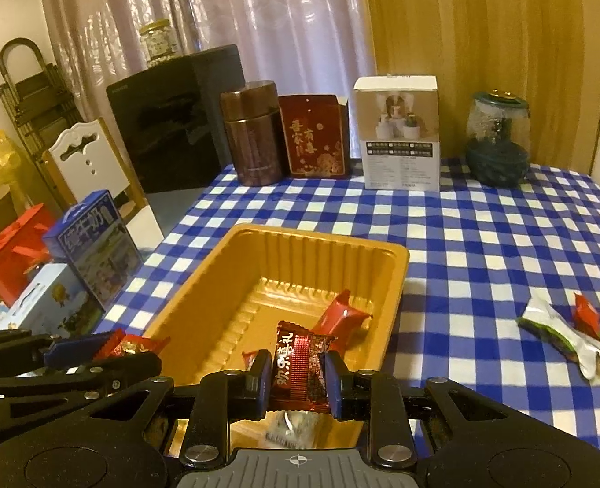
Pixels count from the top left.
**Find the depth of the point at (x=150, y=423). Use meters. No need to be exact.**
0.06

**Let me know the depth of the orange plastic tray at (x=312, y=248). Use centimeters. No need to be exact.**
38

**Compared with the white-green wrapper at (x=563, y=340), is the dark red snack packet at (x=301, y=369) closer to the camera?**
yes

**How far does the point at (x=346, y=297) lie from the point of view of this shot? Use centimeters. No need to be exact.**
33

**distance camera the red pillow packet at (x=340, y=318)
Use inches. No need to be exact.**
12

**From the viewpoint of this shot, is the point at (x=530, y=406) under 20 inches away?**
yes

